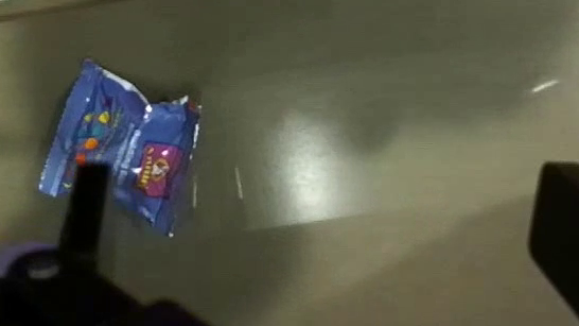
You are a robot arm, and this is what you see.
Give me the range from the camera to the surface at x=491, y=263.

41.1 cm

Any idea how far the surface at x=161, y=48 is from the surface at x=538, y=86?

18.0 cm

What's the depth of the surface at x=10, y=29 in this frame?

35.8 cm

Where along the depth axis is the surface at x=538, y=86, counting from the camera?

38.8 cm

